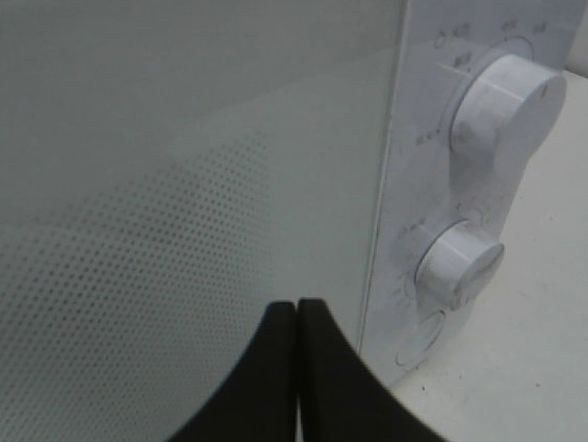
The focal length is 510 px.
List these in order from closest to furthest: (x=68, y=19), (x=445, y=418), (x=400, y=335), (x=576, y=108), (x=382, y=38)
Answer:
1. (x=68, y=19)
2. (x=382, y=38)
3. (x=400, y=335)
4. (x=445, y=418)
5. (x=576, y=108)

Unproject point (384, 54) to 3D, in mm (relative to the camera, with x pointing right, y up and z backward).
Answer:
(24, 44, -135)

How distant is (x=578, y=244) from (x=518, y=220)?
0.044m

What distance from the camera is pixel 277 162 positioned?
128mm

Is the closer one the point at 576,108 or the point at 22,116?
the point at 22,116

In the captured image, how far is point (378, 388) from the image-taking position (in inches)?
3.26

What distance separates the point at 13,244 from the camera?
9.3cm

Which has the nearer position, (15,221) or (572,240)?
(15,221)

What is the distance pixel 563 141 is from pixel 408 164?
38.9 centimetres

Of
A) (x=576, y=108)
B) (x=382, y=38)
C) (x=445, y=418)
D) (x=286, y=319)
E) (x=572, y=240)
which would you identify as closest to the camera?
(x=286, y=319)

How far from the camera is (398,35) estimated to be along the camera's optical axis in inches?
5.28

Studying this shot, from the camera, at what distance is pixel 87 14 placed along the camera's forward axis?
8.3cm

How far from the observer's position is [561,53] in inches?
7.78

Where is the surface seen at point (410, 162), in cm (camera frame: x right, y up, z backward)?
(3.9, 2.0, -17.0)

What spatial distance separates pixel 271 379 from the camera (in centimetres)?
8.5

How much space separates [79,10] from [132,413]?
0.329 feet

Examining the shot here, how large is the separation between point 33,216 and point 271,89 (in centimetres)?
5.6

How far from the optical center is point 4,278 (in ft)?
0.314

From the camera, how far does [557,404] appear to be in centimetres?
29.9

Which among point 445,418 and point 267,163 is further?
point 445,418

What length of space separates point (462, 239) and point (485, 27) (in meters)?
0.088

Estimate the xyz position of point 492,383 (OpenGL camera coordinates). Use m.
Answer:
(0.117, -0.095, -0.309)

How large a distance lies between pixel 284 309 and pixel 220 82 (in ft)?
0.164
